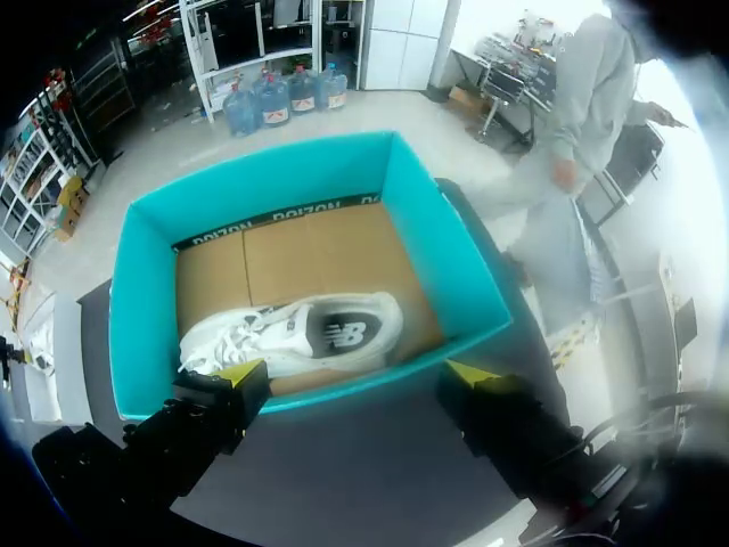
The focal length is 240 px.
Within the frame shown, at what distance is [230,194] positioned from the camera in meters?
0.298

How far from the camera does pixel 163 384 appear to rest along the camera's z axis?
0.707ft

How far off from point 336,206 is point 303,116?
1.985 m

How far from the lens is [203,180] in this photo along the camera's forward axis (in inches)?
10.05

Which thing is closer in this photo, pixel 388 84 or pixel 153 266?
pixel 153 266

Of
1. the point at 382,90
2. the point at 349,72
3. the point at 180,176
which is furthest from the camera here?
the point at 382,90

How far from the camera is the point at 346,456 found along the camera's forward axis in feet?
0.846

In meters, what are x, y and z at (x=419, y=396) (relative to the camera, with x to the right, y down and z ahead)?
(0.087, 0.167, 0.298)

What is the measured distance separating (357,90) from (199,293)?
2.760 metres

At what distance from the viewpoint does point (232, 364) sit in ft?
0.724

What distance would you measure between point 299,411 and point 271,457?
86 mm

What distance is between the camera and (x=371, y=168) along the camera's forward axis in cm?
34.4

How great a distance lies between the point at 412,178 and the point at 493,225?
57.40 inches

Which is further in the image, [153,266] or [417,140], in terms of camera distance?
[417,140]

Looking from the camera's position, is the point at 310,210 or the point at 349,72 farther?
the point at 349,72

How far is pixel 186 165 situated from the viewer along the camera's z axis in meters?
1.528

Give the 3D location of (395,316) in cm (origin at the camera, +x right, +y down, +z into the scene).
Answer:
(3.7, 3.9, 22.8)

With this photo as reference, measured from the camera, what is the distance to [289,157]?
0.282 m

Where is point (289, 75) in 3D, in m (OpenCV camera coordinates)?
(-0.597, -1.781, 1.525)

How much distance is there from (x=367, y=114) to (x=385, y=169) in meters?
2.021

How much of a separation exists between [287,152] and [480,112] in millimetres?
2707

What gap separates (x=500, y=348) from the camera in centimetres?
33.1

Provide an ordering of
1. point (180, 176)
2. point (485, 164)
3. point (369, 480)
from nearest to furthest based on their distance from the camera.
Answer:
1. point (369, 480)
2. point (180, 176)
3. point (485, 164)
